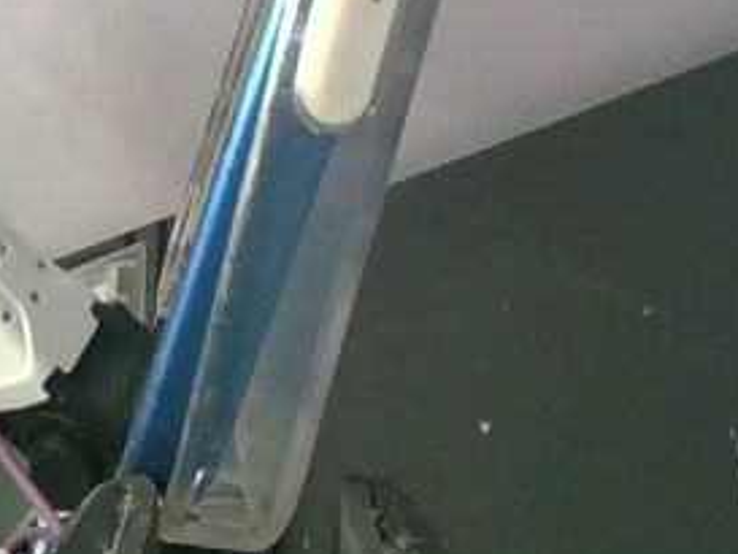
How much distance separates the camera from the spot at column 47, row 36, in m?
Roughly 0.761 m
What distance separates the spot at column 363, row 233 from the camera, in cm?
Roughly 8.1 cm
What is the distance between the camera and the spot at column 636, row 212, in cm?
Roughly 68.9 cm
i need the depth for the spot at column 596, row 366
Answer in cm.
Roughly 60.9 cm
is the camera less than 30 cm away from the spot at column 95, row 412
No
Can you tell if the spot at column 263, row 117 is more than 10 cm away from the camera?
No
